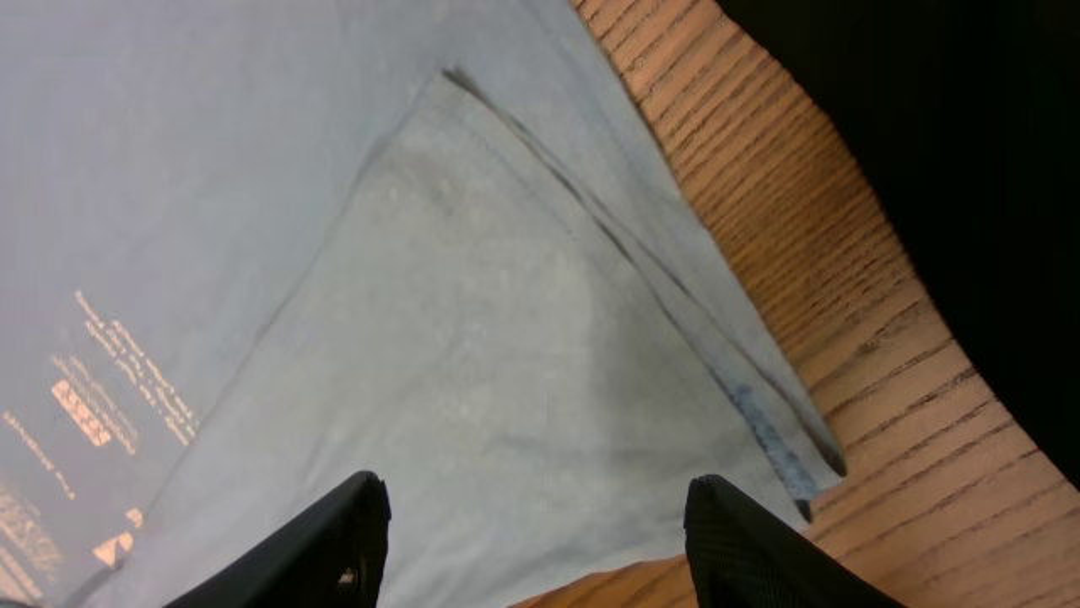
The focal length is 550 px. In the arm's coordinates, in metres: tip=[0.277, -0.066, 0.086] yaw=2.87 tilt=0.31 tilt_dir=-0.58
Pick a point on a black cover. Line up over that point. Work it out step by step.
Black cover: at (942, 78)
Where the gripper would land: (619, 317)
Error right in the picture ≈ 0.076 m
Error up in the picture ≈ 0.073 m
Picture right, in the arm's axes = (cos(yaw), sin(yaw)) = (cos(2.87), sin(2.87)) = (-0.963, 0.268)
Picture up, in the arm's axes = (-sin(yaw), cos(yaw)) = (-0.268, -0.963)
Move = error right × picture right + error up × picture up = 0.076 × (-0.963, 0.268) + 0.073 × (-0.268, -0.963) = (-0.093, -0.050) m
Goal = tip + move = (0.277, -0.066) + (-0.093, -0.050) = (0.184, -0.116) m
Length of the move = √((-0.093)² + (-0.050)²) = 0.106 m
Lined up already (within 0.02 m)? 0.106 ≥ 0.02, so no
